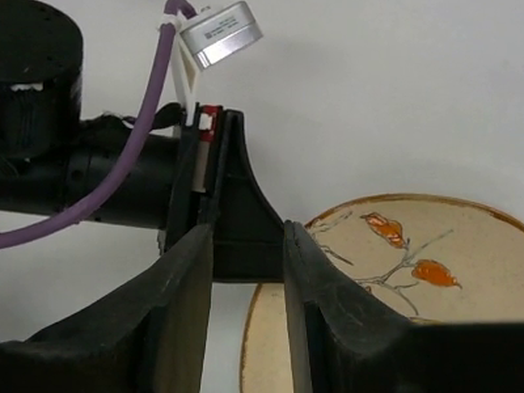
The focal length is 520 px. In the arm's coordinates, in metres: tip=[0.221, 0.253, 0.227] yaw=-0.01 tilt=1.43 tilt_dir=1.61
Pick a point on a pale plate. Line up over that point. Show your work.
Pale plate: pixel (470, 263)
Where the gripper would land: (389, 361)
Offset right in the picture ≈ 0.058 m
Offset up in the picture ≈ 0.048 m
Picture right, in the arm's axes = (cos(yaw), sin(yaw)) = (cos(-0.01), sin(-0.01)) = (1.000, -0.010)
Picture up, in the arm's axes = (-sin(yaw), cos(yaw)) = (0.010, 1.000)
Move = offset right × picture right + offset up × picture up = 0.058 × (1.000, -0.010) + 0.048 × (0.010, 1.000) = (0.058, 0.047) m
Goal = tip + move = (0.221, 0.253) + (0.058, 0.047) = (0.279, 0.300) m
Distance to move = √(0.058² + 0.047²) = 0.075 m
Already lined up (within 0.02 m)? 0.075 ≥ 0.02, so no
